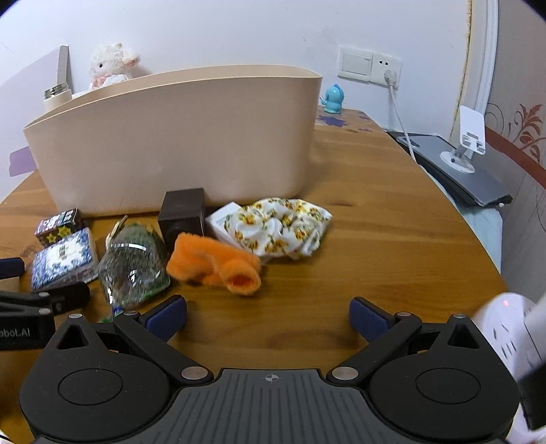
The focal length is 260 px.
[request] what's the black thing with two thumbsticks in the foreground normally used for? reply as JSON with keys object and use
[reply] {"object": "game controller", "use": "playing video games"}
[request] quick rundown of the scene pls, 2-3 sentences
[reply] A wooden tabletop holds a big beige box with a cluster of small items in front of it, including crumpled orange and patterned pieces and a small black block. A black game controller sits in the foreground, and a white stand on a dark base is at the right. Behind the table is a pale wall with a power socket.
[request] Give an estimate of the overall length of the floral scrunchie at 283,229. Tell me briefly.
[reply] My estimate is 7.0 cm.
[request] In terms of distance to the camera, which is greater: the floral scrunchie at 283,229 or the blue figurine at 332,99? Tell me briefly.
[reply] The blue figurine is the more distant one.
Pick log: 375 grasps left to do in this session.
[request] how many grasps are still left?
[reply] 375 grasps
[request] Okay, the phone stand at 467,143 versus the orange sock at 218,266: which one's closer to the camera? Tell me briefly.
[reply] The orange sock, I think.
